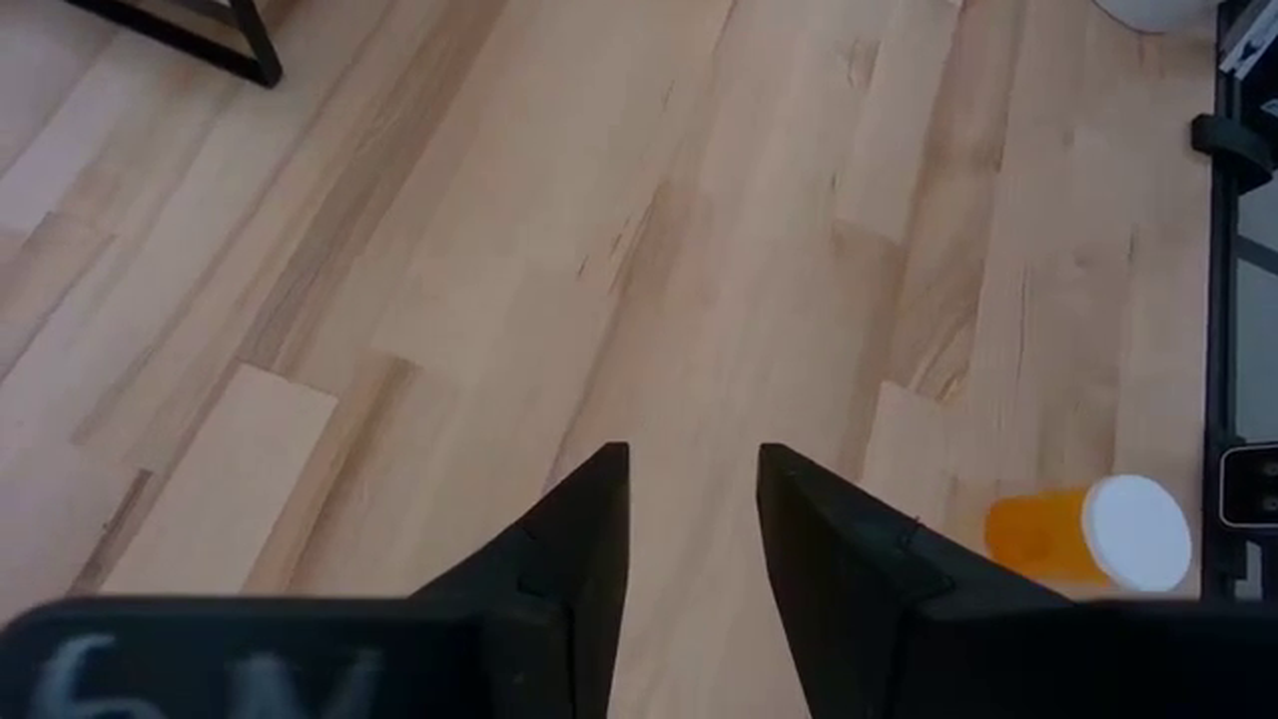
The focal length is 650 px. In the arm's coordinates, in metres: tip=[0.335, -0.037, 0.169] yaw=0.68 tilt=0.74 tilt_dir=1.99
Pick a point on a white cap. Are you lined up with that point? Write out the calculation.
White cap: at (1133, 518)
Going straight down, the gripper lands at: (573, 557)
Offset right in the image ≈ 0.218 m
Offset up in the image ≈ 0.012 m
Image right, in the arm's axes = (cos(yaw), sin(yaw)) = (cos(0.68), sin(0.68)) = (0.778, 0.629)
Image up, in the arm's axes = (-sin(yaw), cos(yaw)) = (-0.629, 0.778)
Move = offset right * image right + offset up * image up = 0.218 * (0.778, 0.629) + 0.012 * (-0.629, 0.778) = (0.162, 0.146) m
Goal = tip + move = (0.335, -0.037) + (0.162, 0.146) = (0.497, 0.109) m
Distance to move = sqrt(0.162^2 + 0.146^2) = 0.218 m
Lined up (within 0.02 m)? 0.218 >= 0.02, so no
